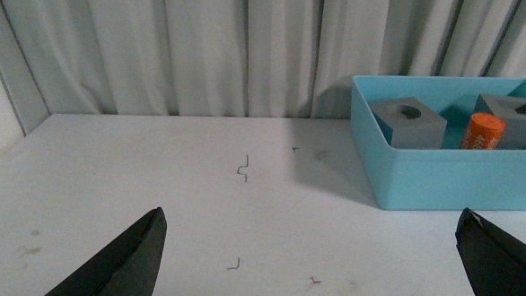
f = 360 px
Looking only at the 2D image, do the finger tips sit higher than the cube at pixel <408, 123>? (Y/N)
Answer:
N
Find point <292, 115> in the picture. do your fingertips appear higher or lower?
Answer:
lower
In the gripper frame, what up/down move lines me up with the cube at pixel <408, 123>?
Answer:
down 0.165 m
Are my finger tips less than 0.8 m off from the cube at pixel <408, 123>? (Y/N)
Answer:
Y
